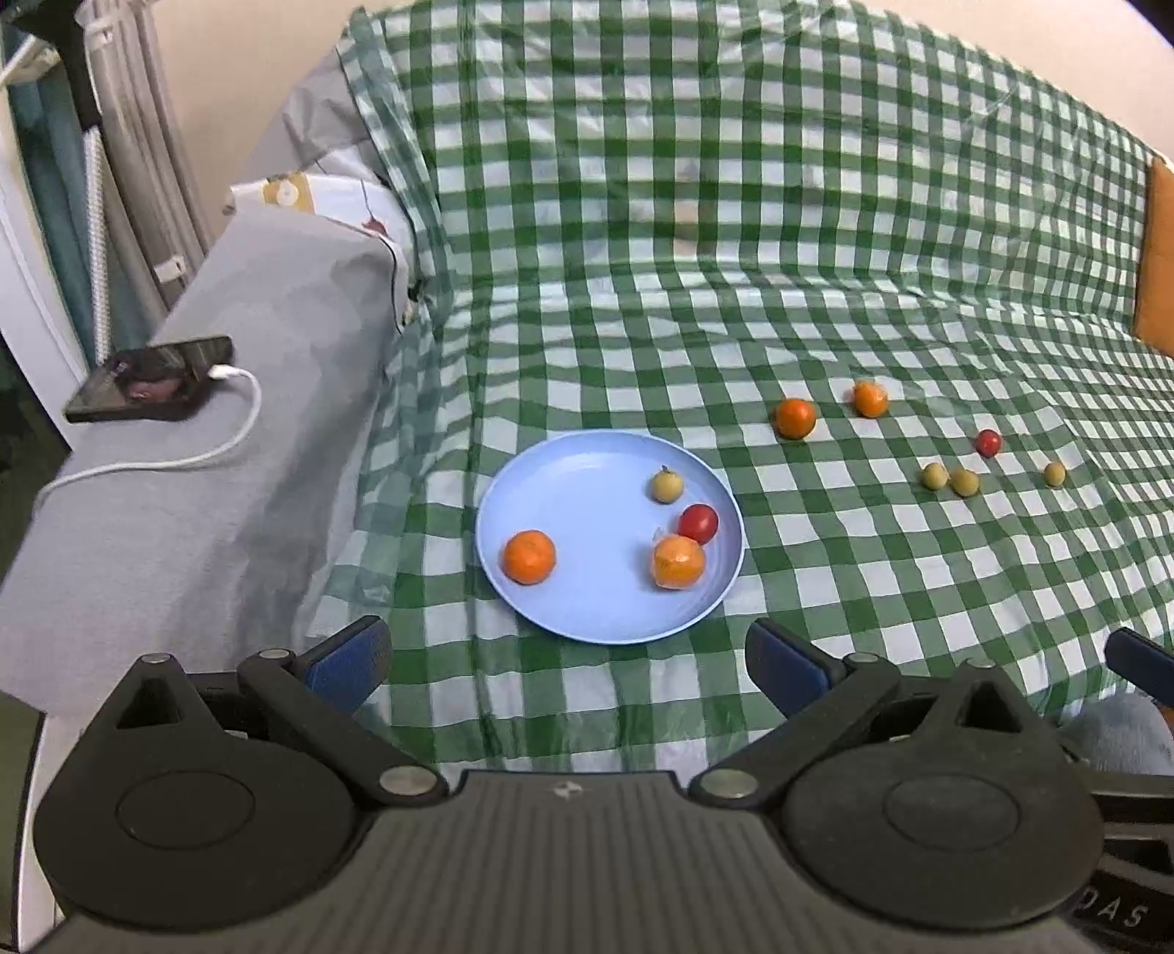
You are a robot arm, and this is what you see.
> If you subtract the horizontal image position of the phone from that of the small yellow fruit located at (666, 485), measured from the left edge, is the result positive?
yes
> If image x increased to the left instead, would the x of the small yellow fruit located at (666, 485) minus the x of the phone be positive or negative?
negative
